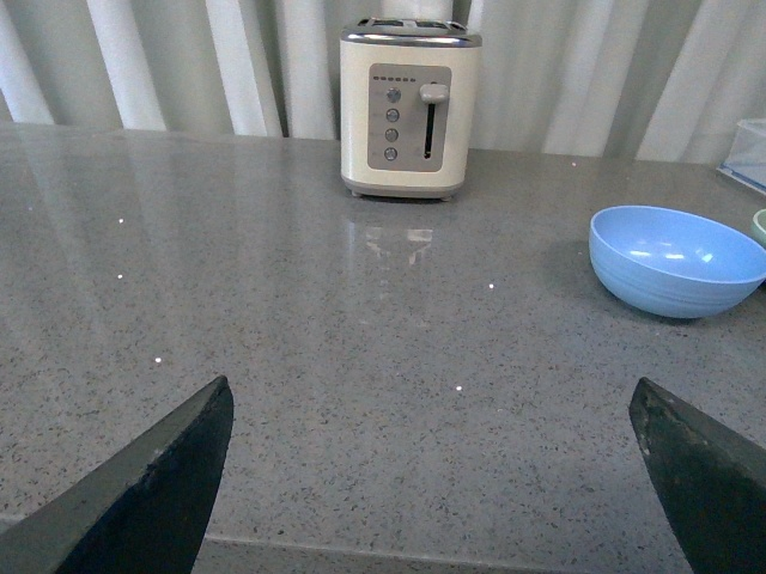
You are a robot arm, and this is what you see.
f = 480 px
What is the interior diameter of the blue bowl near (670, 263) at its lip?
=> Roughly 127 millimeters.
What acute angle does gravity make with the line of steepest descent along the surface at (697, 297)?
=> Roughly 14°.
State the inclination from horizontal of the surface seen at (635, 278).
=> Roughly 73°.
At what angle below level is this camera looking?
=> Roughly 31°.
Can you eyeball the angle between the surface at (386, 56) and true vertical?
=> Roughly 2°.
